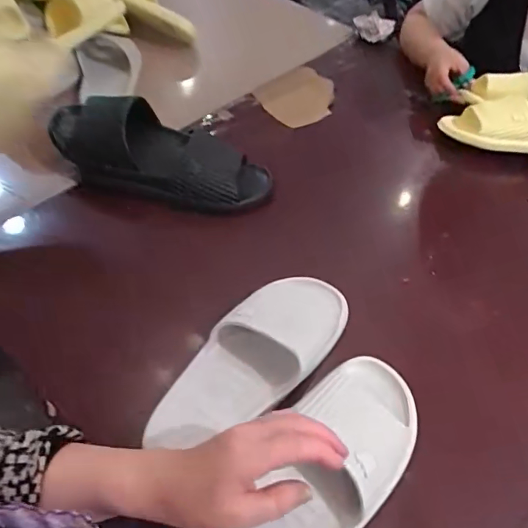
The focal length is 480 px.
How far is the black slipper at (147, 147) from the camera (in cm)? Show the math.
Opposite edges: (48, 127), (273, 180)
Actual size across the view ≈ 33.4 cm
Size in pixels = sqrt((273 - 48)^2 + (180 - 127)^2) = 231 px
Depth = focal length * actual size / size in pixels = 480 * 33.4 / 231 = 69.4 cm
